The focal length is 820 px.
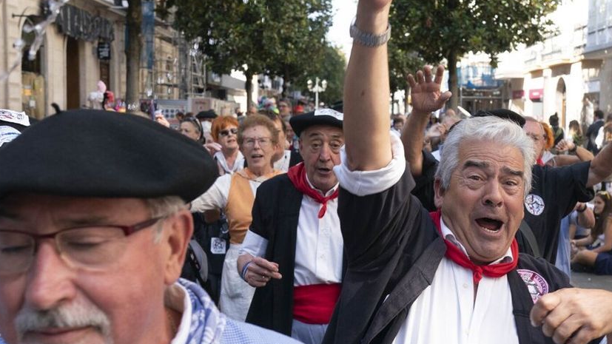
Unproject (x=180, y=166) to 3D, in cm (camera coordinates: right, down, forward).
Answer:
(-23, -1, 152)

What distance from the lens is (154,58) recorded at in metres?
40.1

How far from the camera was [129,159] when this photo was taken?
148 cm

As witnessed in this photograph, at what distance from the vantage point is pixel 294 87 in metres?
61.8

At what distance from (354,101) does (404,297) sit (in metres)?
0.65

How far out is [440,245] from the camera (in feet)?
8.89

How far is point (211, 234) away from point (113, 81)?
29565 mm

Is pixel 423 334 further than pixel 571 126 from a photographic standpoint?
No

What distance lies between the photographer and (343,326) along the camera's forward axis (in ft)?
8.79

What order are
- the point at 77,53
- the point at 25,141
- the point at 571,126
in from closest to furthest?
the point at 25,141 < the point at 571,126 < the point at 77,53

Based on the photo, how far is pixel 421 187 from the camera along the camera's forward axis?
4324 millimetres

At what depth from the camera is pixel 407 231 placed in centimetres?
273

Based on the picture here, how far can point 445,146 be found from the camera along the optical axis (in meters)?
3.02

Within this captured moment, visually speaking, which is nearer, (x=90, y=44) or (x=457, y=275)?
(x=457, y=275)

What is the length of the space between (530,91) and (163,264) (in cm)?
4644

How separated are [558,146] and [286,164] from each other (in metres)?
4.79

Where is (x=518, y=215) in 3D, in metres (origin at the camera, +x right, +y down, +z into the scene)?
(0.73, 0.15, 2.82)

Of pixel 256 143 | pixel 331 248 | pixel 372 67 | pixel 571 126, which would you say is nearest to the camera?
pixel 372 67

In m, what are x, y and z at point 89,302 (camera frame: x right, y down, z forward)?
(-0.39, 0.23, 1.48)

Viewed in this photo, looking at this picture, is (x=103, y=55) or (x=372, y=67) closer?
(x=372, y=67)

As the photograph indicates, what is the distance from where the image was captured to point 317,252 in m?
4.17

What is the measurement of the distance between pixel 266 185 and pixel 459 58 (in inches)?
697

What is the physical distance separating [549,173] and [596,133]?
15.8m
